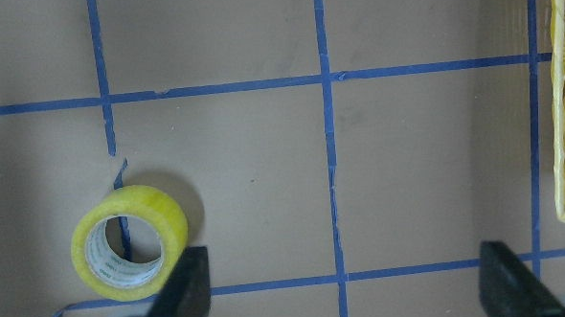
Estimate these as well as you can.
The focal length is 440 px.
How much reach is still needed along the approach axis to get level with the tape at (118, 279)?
30.0 centimetres
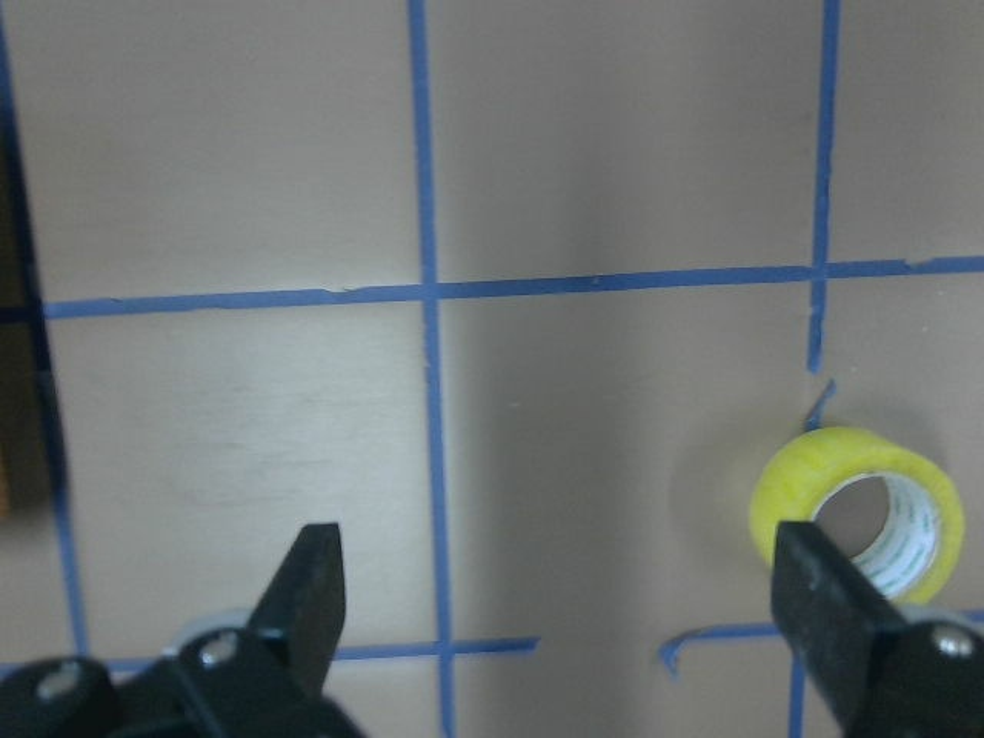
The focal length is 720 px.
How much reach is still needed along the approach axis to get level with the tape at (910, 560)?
26.9 centimetres
